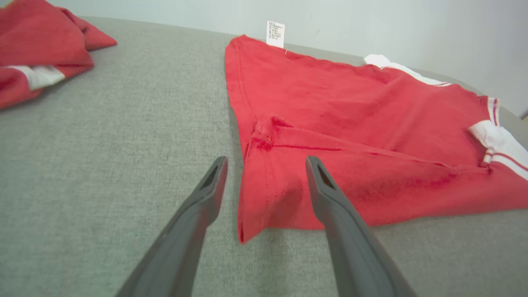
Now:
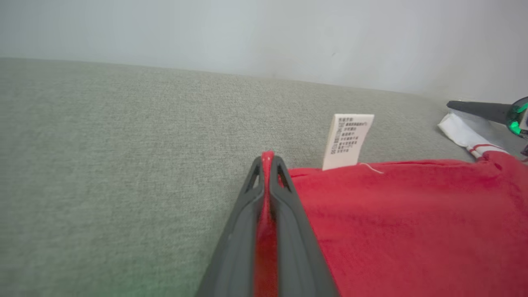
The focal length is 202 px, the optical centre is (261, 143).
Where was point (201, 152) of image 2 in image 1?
[209, 45]
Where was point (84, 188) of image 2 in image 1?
[164, 45]
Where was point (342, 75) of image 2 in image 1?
[324, 48]
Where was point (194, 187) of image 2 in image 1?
[205, 51]
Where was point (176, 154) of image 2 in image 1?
[199, 44]
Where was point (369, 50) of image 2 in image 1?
[344, 28]
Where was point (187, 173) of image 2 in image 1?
[202, 48]
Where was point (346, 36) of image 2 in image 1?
[323, 16]
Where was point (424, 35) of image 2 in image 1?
[390, 15]
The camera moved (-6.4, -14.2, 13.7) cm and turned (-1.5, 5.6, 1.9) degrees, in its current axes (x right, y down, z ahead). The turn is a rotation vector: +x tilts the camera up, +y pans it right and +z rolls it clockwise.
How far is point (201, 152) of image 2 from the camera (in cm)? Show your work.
Same point in image 1: (209, 45)
Lens distortion: small
Without the rotation = (209, 45) rotated by (1.5, -5.6, -1.9) degrees = (183, 37)
Shift in y = 37 - 152 = -115 px
Pixels from centre = 37 - 143 = -106 px
Depth = (focal length * move down - pixels from centre * move ahead) / shift = (202 * (-14.2) - (-106) * 13.7) / (-115) = (-2868.4 - (-1452.2)) / (-115) = -1416.2 / (-115) = 12.3 cm
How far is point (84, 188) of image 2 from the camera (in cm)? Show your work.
Same point in image 1: (164, 45)
Lens distortion: small
Without the rotation = (164, 45) rotated by (1.5, -5.6, -1.9) degrees = (133, 37)
Shift in y = 37 - 188 = -151 px
Pixels from centre = 37 - 143 = -106 px
Depth = (focal length * move down - pixels from centre * move ahead) / shift = (202 * (-14.2) - (-106) * 13.7) / (-151) = (-2868.4 - (-1452.2)) / (-151) = -1416.2 / (-151) = 9.4 cm
